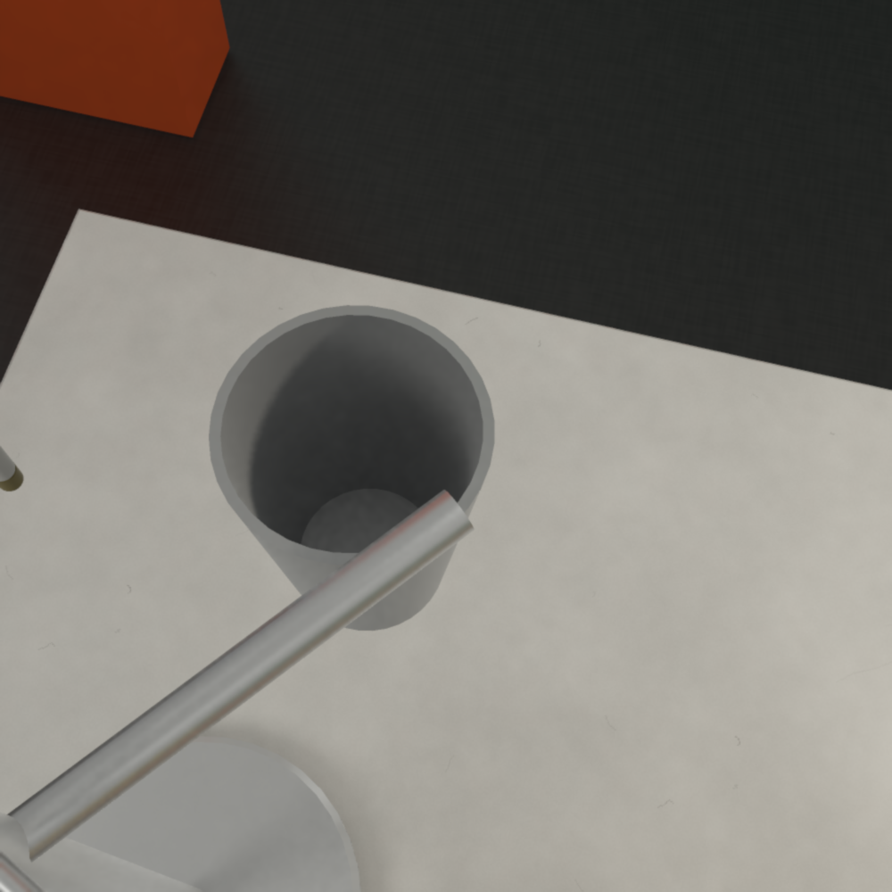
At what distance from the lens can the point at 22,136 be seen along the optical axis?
1.448 m

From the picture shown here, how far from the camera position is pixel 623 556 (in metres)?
0.571

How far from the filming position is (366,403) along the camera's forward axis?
1.173 feet

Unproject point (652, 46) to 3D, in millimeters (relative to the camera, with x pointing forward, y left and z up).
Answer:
(1522, -262, 507)

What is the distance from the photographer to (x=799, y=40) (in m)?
1.530

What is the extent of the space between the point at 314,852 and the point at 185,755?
0.069 m

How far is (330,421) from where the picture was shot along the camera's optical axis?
14.28 inches

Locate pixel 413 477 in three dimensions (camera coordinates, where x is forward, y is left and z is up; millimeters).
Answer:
(387, 11, -10)

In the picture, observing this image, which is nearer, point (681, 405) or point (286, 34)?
point (681, 405)

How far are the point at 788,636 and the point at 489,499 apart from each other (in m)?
0.154

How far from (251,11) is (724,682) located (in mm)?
1247

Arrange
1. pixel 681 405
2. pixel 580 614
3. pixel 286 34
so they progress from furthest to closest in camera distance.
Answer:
pixel 286 34 > pixel 681 405 > pixel 580 614

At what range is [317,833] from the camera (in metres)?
0.505

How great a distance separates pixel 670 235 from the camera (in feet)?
4.617

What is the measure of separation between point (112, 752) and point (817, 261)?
1268 millimetres

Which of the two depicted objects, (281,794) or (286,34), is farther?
(286,34)

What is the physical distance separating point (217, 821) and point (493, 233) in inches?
39.30

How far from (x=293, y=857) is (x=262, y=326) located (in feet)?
0.863

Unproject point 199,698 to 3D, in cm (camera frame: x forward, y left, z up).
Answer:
(27.3, 5.6, -5.7)

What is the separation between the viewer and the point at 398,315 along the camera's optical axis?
32.0cm

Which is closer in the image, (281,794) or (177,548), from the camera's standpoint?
(281,794)

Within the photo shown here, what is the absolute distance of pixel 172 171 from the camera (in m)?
1.431

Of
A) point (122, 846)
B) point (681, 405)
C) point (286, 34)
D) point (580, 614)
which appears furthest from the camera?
point (286, 34)
